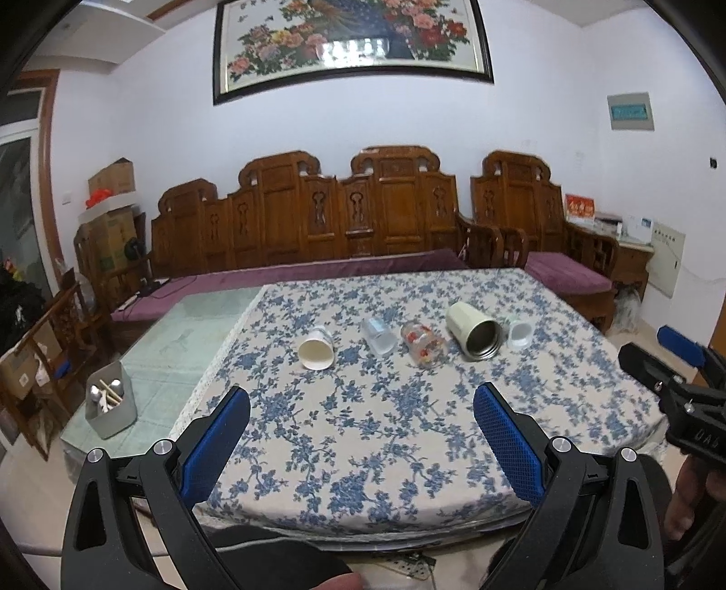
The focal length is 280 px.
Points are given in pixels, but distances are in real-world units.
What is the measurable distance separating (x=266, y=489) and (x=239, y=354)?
364 millimetres

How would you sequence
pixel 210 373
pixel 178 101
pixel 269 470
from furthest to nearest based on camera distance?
1. pixel 178 101
2. pixel 210 373
3. pixel 269 470

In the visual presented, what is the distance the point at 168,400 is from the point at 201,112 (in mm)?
1868

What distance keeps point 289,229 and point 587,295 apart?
5.524ft

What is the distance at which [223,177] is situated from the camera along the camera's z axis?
1.519 m

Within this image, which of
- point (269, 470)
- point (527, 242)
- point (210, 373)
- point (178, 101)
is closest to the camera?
point (269, 470)

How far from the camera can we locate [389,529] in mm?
292

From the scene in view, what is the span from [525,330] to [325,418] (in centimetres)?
45.0

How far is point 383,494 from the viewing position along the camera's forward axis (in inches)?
11.88

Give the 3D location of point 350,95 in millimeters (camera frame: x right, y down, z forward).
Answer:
(-75, -1279, 1320)

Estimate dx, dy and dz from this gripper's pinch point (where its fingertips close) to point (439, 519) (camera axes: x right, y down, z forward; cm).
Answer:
(10.2, 24.3, 15.0)

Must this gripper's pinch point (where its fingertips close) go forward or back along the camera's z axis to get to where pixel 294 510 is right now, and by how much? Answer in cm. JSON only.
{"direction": "forward", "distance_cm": 15.2}

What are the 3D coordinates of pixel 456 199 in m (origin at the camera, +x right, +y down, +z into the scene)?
(0.564, -0.656, 1.517)

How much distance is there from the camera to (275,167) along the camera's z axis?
4.873ft

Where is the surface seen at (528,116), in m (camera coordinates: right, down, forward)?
(1.115, -1.284, 1.290)

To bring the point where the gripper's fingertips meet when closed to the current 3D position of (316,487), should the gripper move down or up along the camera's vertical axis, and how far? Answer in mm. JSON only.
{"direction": "down", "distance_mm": 206}

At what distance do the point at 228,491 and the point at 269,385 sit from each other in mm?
238

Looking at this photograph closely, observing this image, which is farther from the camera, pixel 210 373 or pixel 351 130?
pixel 351 130

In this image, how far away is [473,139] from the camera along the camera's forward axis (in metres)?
1.407

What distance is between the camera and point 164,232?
1586 millimetres

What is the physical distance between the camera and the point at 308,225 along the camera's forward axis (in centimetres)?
157.8

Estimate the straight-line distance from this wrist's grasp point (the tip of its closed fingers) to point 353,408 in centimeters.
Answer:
34.6

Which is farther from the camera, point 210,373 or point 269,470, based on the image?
point 210,373

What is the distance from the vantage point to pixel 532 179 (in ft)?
4.718

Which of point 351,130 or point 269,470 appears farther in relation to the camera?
point 351,130

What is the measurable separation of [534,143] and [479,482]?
6.507ft

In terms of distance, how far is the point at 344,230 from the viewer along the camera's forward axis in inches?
62.25
